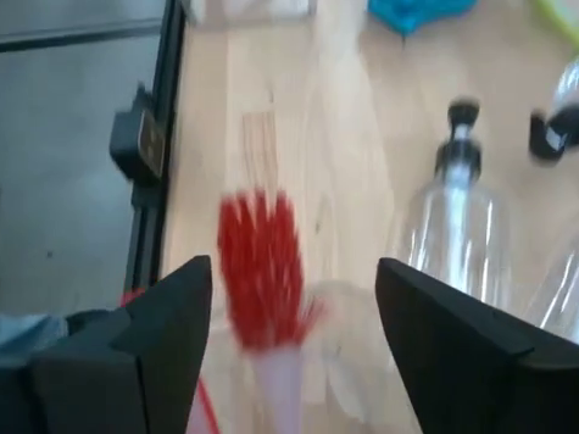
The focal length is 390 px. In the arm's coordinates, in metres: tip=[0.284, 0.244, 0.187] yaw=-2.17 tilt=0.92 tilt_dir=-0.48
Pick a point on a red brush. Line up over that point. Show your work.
Red brush: at (261, 270)
Spot straight below the gripper: (318, 382)
Gap right in the image ≈ -0.015 m
Gap up in the image ≈ 0.016 m
Image right, in the arm's axes = (cos(yaw), sin(yaw)) = (cos(-2.17), sin(-2.17)) = (-0.564, -0.826)
Image up, in the arm's axes = (-sin(yaw), cos(yaw)) = (0.826, -0.564)
Move = gap right × image right + gap up × image up = -0.015 × (-0.564, -0.826) + 0.016 × (0.826, -0.564) = (0.022, 0.003) m
New position = tip + move = (0.284, 0.244) + (0.022, 0.003) = (0.306, 0.247) m
Distance to move = √(0.022² + 0.003²) = 0.022 m
Lined up already (within 0.02 m)? 0.022 ≥ 0.02, so no
